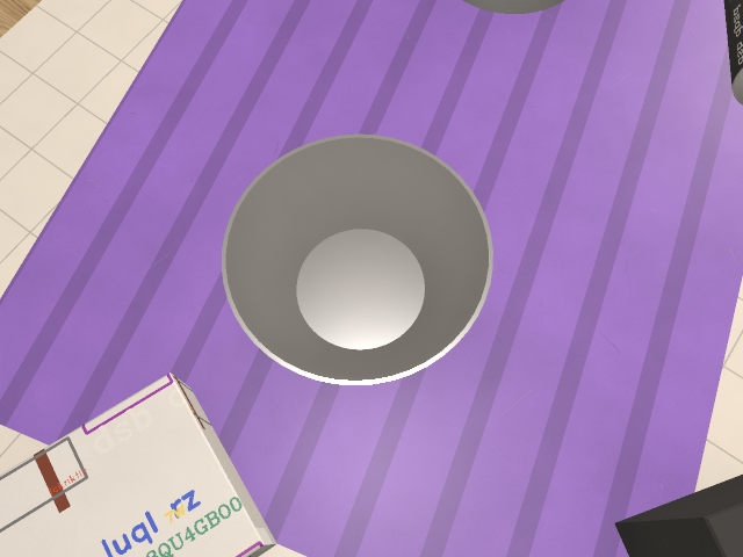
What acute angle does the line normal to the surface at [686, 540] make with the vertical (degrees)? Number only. 90
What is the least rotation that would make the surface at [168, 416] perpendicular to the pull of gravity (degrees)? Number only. 0
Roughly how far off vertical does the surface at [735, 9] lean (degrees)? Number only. 4
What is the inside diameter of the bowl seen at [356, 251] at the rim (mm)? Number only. 104
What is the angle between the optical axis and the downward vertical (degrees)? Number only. 21
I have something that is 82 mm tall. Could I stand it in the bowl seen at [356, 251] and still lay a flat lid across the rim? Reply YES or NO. NO.
